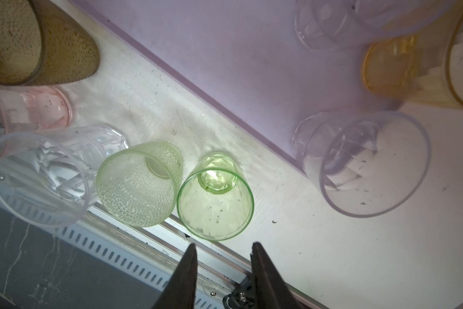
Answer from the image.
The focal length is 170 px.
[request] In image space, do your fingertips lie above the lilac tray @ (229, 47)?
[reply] No.
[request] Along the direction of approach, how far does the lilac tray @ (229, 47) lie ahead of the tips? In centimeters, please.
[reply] Roughly 15.9 centimeters ahead of the tips.
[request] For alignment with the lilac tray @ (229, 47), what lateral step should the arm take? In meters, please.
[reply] Approximately 0.011 meters to the right.
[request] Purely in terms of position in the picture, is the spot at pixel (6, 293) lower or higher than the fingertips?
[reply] The spot at pixel (6, 293) is lower in the picture.
